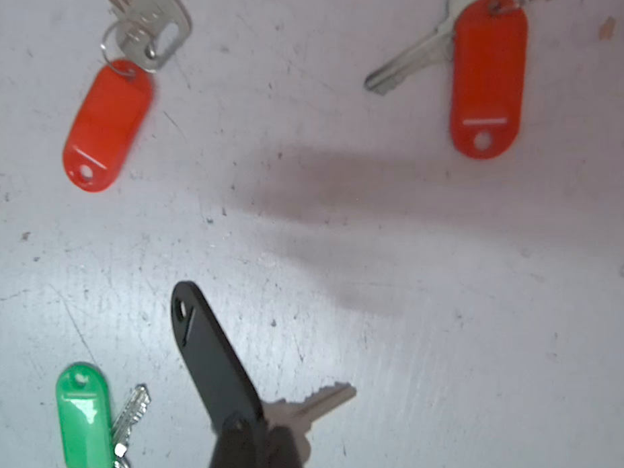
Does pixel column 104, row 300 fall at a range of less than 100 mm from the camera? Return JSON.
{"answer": false}
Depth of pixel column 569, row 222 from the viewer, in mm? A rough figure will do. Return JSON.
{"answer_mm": 171}
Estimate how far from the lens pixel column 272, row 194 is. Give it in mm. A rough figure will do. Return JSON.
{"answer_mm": 168}
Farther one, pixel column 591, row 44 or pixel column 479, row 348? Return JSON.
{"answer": "pixel column 479, row 348"}
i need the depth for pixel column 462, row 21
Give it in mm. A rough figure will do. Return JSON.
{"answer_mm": 150}
